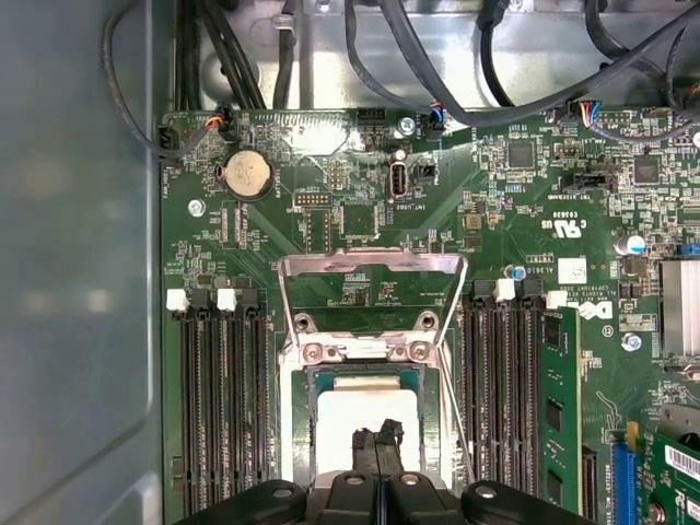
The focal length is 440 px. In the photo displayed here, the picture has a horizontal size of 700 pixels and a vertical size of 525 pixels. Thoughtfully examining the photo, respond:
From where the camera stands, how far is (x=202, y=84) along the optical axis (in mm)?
213

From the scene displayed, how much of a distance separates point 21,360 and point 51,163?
5.7cm

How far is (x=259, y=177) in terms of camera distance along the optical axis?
190mm

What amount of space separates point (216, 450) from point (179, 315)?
63mm

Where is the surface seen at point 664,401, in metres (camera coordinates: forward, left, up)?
(0.197, -0.145, -0.061)

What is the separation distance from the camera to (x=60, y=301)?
0.425 ft

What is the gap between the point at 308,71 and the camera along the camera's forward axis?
21.2 cm

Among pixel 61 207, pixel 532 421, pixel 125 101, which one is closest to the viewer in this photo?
pixel 61 207

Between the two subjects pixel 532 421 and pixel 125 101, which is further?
pixel 532 421

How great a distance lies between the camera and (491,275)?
7.74 inches

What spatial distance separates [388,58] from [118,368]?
0.600 ft

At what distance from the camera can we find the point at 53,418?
0.12 meters

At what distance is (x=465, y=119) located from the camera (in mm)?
179

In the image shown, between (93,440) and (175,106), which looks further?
(175,106)

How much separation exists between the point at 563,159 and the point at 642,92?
2.38 inches

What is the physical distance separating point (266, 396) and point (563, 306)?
0.13 m

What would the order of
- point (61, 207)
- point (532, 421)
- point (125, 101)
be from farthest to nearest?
point (532, 421) → point (125, 101) → point (61, 207)

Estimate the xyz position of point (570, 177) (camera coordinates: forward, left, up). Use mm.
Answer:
(198, -102, 42)

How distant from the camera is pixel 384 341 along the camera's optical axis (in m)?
0.19

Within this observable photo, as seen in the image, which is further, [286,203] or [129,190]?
[286,203]

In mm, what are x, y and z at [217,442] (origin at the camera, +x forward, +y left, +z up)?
(191, 58, -77)

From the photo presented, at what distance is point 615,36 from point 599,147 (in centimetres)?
6.4

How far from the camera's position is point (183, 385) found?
19.0 cm
